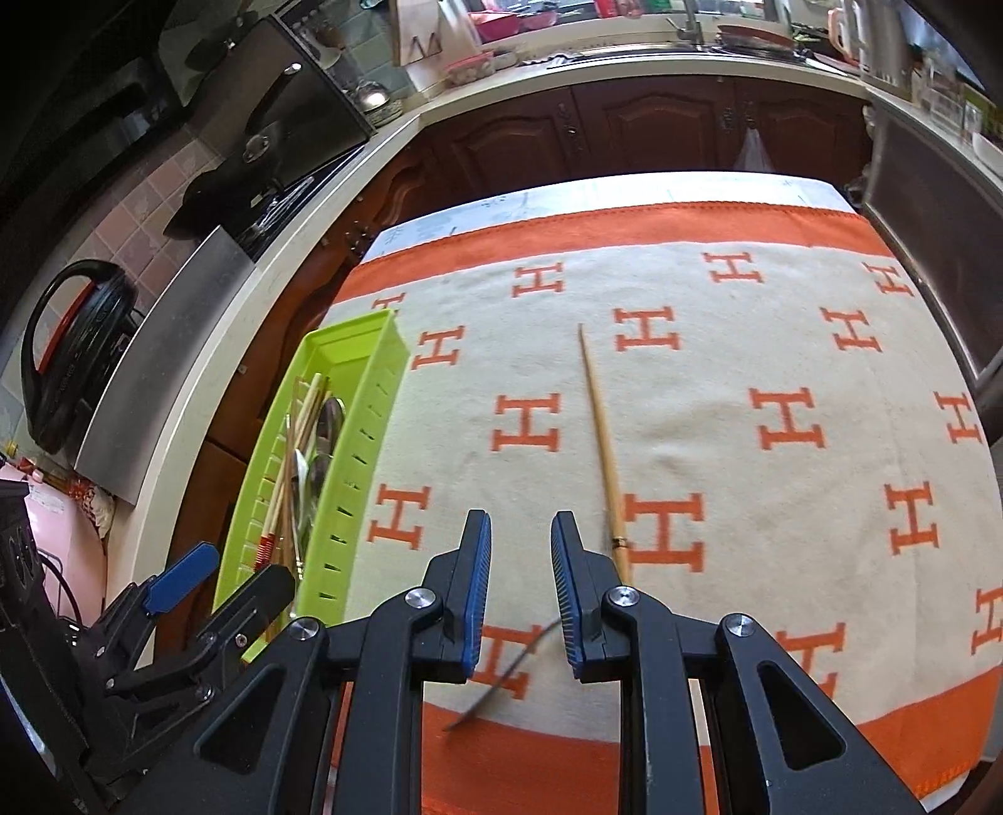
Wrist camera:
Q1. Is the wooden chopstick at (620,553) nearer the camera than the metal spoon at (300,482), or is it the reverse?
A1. wooden chopstick

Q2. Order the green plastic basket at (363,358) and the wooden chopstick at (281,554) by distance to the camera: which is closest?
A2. wooden chopstick

